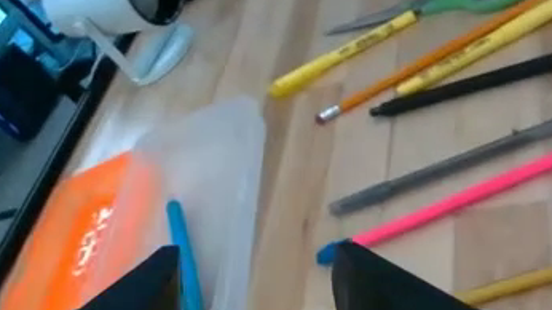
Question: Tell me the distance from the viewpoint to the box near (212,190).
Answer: Depth: 0.435 metres.

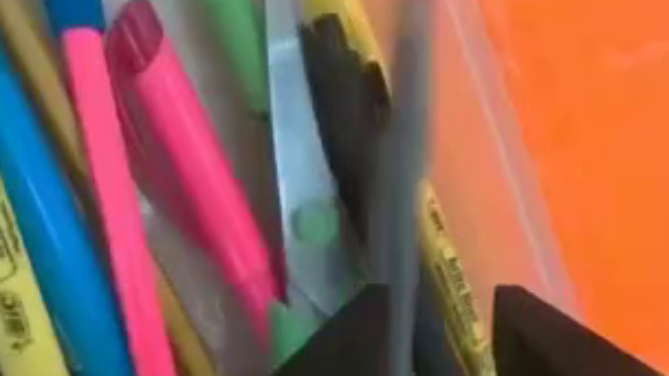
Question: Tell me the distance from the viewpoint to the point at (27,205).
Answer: Depth: 0.127 metres.

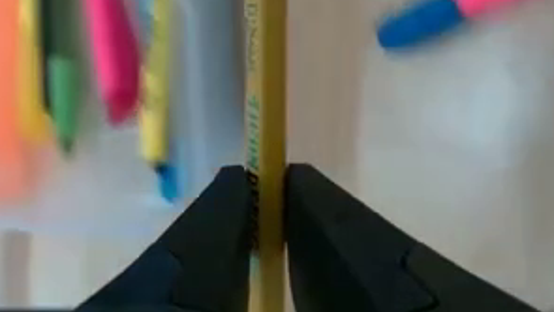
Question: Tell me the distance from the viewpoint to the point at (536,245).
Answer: Depth: 0.161 metres.

